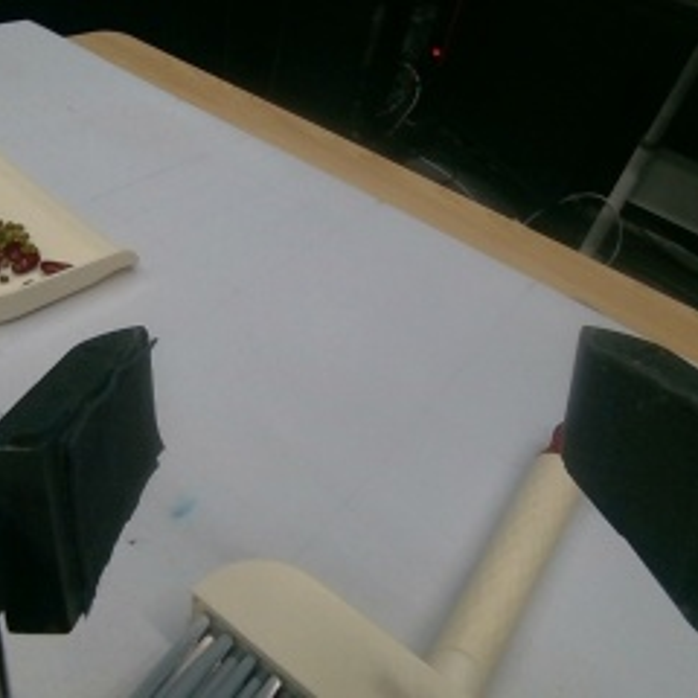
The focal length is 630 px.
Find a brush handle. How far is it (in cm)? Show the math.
Location: (481, 626)
Opposite edges: (483, 557), (535, 583)
Span in pixels = sqrt((535 - 483)^2 + (583 - 557)^2) = 58 px
True span ≈ 2.1 cm
Distance = focal length * true span / span in pixels = 630 * 2.1 / 58 = 22.8 cm
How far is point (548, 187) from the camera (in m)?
1.700
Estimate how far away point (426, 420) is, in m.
0.301
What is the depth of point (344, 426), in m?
0.290
